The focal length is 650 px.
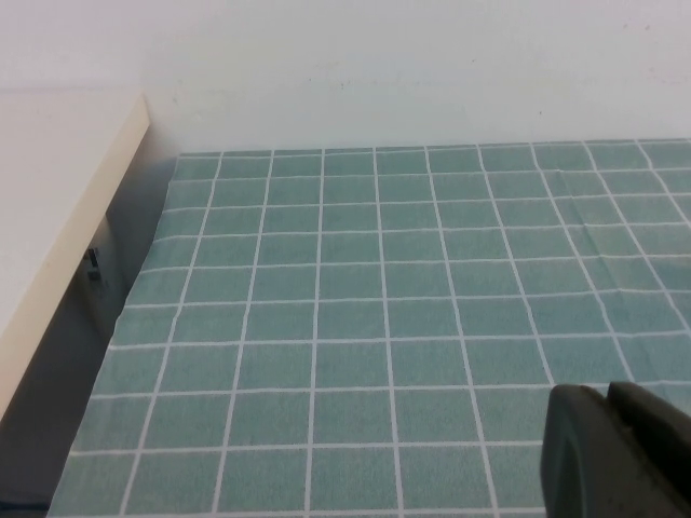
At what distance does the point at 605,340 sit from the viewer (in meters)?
0.423

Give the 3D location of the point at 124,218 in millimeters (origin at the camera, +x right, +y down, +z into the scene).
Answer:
(-227, -49, 675)

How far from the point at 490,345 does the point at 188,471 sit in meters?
0.199

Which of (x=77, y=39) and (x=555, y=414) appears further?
(x=77, y=39)

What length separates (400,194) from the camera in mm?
563

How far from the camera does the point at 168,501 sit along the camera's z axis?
34.4 centimetres

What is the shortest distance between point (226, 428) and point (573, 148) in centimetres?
41.8

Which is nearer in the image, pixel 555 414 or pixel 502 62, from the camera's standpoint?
pixel 555 414

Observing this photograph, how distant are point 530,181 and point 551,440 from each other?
486mm

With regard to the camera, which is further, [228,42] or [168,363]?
[228,42]

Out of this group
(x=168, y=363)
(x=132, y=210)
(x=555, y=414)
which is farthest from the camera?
(x=132, y=210)

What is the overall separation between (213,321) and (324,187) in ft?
0.595

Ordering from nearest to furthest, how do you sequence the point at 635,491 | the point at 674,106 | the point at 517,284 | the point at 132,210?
1. the point at 635,491
2. the point at 517,284
3. the point at 674,106
4. the point at 132,210

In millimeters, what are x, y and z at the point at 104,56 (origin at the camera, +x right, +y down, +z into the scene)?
(-210, -182, 574)

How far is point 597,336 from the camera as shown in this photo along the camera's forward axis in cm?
42.6

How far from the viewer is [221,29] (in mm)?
561

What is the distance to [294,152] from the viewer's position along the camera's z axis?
24.57 inches

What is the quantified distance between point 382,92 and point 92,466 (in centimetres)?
39.5

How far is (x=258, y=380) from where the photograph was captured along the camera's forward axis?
0.406 m

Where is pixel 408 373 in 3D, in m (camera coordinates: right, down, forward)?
(0.038, 0.067, 0.407)

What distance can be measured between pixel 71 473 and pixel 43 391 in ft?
1.137

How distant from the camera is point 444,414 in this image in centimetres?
38.2

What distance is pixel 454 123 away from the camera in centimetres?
61.4
